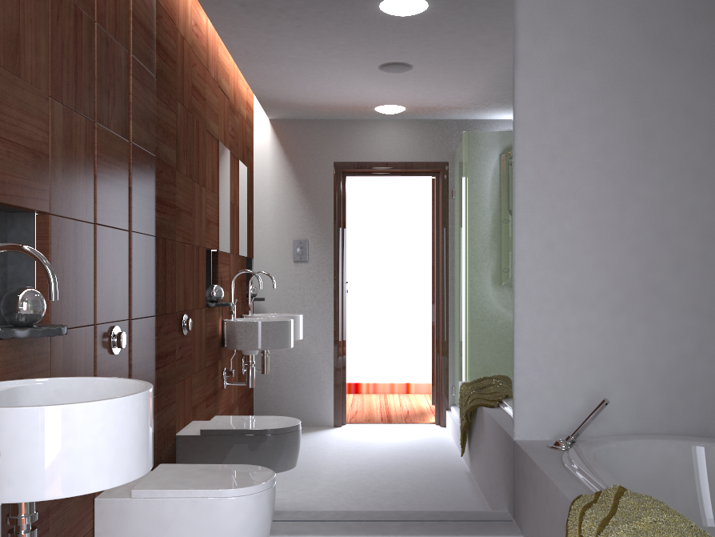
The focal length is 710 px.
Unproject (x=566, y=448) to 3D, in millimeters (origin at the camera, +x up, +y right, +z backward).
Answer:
(-680, 791, -2658)

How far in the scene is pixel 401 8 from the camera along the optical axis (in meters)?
2.87

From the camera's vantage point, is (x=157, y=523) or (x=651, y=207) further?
(x=651, y=207)

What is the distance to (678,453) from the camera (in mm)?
2673

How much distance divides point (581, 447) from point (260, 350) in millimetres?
1280

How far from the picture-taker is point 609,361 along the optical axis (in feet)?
9.34

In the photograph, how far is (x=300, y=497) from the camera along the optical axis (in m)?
2.83

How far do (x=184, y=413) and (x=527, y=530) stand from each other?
4.60 feet

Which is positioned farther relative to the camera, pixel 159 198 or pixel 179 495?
pixel 159 198

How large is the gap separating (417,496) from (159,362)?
1.16 metres

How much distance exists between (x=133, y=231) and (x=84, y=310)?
0.51 meters

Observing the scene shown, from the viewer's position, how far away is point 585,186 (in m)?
2.86

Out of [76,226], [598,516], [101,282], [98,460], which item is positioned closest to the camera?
[98,460]

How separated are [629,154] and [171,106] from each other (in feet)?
6.08

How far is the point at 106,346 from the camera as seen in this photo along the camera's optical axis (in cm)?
233

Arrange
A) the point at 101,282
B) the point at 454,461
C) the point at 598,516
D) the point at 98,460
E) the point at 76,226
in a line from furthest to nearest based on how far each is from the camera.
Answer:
the point at 454,461, the point at 101,282, the point at 76,226, the point at 598,516, the point at 98,460

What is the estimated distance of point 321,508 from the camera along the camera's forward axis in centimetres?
283

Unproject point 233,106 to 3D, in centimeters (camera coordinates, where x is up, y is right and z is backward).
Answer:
(65, -50, -287)

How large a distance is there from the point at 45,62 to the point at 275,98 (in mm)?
1082

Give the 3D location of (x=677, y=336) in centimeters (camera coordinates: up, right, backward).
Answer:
(-27, 129, -284)

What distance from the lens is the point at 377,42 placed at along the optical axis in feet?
9.40

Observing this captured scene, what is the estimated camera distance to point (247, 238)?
285cm

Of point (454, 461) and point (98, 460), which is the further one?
point (454, 461)
